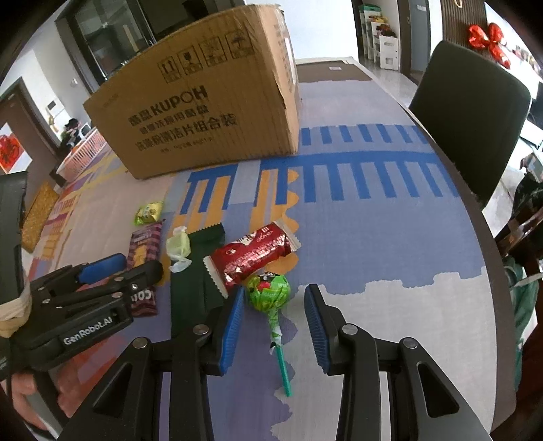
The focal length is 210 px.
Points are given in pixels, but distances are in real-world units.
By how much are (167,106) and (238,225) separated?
0.132 metres

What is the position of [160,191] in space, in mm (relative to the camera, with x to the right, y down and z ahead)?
(-139, -51, 224)

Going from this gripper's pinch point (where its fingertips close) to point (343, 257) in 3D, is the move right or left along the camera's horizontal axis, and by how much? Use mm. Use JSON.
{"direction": "right", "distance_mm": 45}

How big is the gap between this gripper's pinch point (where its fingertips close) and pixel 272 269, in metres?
0.018

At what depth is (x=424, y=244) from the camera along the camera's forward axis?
124 millimetres

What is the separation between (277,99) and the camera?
0.141 meters

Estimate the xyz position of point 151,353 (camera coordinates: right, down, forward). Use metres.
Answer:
(-0.048, 0.047, 0.062)

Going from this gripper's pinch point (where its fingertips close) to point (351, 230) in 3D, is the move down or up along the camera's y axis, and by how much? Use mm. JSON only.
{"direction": "up", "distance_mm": 39}

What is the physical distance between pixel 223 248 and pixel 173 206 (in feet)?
0.359

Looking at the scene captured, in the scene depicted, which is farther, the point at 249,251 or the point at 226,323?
the point at 249,251

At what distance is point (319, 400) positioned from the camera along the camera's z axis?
9.1 centimetres

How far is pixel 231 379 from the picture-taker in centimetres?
10.8

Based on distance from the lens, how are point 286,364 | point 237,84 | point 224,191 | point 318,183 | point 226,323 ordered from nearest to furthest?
point 226,323 → point 286,364 → point 237,84 → point 318,183 → point 224,191

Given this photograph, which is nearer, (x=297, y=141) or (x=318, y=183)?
(x=318, y=183)

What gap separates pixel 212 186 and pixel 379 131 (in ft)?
0.636

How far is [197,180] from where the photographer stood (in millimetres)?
214

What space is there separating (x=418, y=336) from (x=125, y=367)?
0.494 ft

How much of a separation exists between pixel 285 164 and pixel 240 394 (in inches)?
7.66

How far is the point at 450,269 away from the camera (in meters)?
0.108

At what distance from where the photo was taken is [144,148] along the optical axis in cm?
19.5

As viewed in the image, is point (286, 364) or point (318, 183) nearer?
point (286, 364)

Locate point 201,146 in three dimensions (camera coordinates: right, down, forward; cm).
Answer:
(-7.5, -9.0, 19.4)

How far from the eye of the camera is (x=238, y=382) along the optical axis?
106 millimetres

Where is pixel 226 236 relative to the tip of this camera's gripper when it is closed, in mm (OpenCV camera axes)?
(-40, -34, 37)

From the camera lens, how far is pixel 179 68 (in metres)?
0.114

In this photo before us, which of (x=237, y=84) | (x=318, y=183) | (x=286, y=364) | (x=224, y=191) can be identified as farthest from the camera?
(x=224, y=191)

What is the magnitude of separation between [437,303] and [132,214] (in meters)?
0.317
